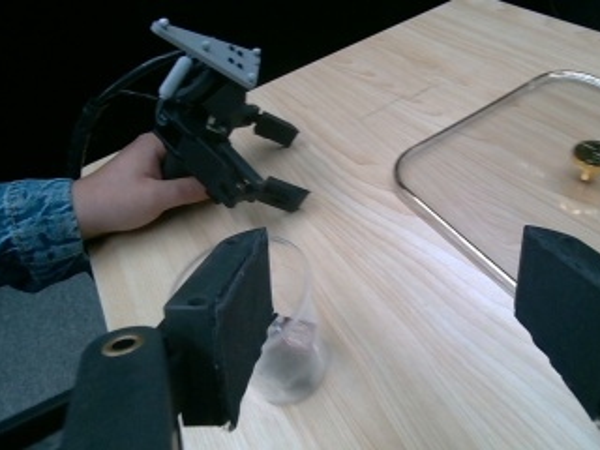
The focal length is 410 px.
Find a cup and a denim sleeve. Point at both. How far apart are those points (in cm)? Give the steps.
Cup: at (289, 370), depth ≈ 22.5 cm
Denim sleeve: at (25, 254), depth ≈ 31.1 cm
Gap across the image ≈ 22.6 cm
Depth gap = 31.1 − 22.5 = 8.6 cm
Total distance = √(gap across the image² + depth gap²) = √(22.6² + 8.6²) = 24.2 cm
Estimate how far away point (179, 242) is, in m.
0.351
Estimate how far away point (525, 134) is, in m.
0.381
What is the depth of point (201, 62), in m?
0.288
